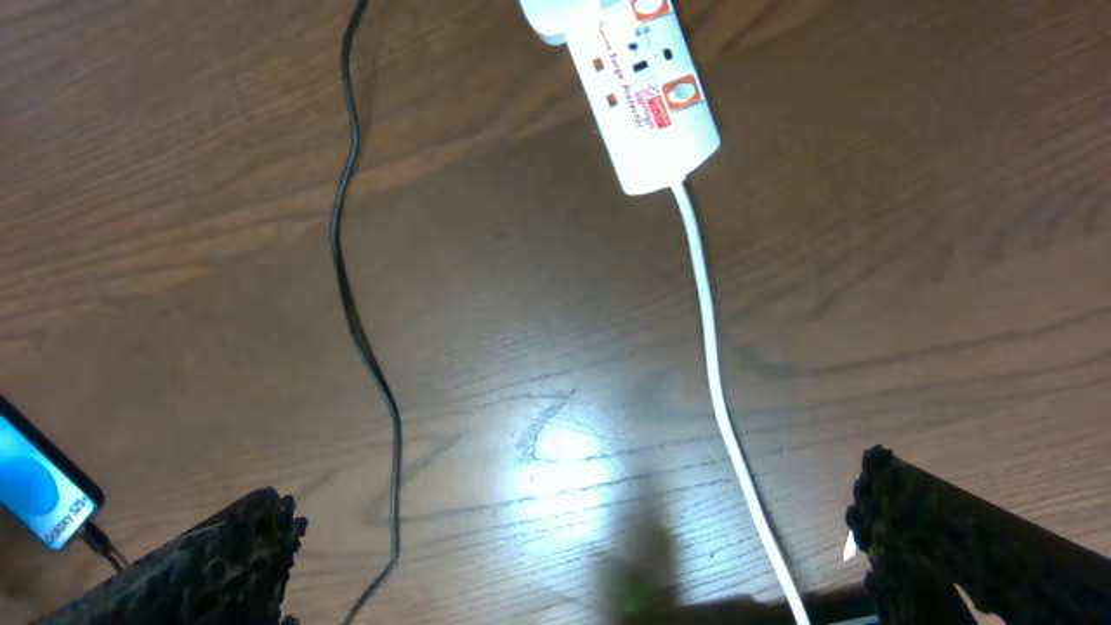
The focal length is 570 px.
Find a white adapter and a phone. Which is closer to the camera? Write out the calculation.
White adapter: pixel (618, 33), depth ≈ 32.7 cm
Phone: pixel (52, 495), depth ≈ 47.4 cm
Comparison: 32.7 < 47.4
Answer: white adapter
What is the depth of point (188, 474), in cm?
46.3
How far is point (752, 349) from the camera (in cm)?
37.9
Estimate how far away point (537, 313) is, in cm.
39.5
